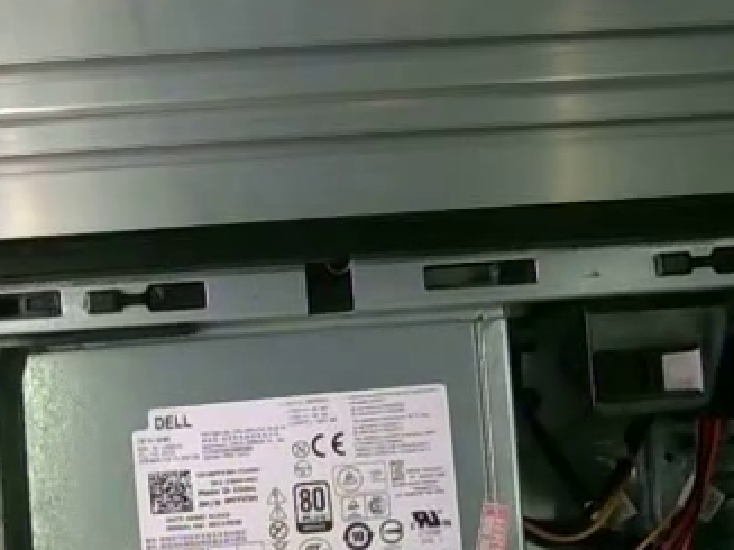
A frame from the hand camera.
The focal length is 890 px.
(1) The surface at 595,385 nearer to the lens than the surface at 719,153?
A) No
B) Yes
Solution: B
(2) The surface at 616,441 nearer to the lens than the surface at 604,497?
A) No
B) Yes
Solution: A
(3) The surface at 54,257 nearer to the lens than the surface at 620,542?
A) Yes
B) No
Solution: A
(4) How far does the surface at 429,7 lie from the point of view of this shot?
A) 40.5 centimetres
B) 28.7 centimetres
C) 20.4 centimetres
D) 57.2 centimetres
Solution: A
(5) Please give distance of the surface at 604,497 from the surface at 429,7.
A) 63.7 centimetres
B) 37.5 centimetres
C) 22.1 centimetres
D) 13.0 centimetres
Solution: C
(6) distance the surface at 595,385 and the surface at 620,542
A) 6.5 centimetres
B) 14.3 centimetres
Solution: B
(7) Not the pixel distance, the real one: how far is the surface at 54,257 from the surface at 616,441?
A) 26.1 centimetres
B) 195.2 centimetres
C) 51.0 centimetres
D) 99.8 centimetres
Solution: A
